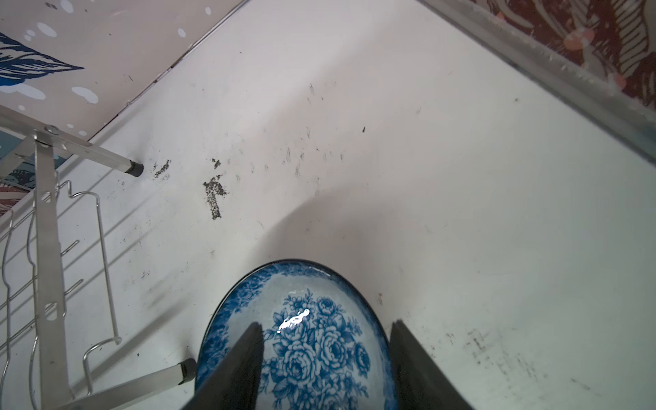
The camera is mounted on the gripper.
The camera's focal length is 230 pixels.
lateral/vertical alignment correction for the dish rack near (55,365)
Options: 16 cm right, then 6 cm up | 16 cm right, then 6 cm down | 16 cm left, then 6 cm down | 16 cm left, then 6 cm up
16 cm left, then 6 cm down
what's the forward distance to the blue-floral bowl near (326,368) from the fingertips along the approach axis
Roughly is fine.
3 cm.
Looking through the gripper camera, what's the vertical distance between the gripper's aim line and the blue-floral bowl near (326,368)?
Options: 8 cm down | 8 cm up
8 cm down
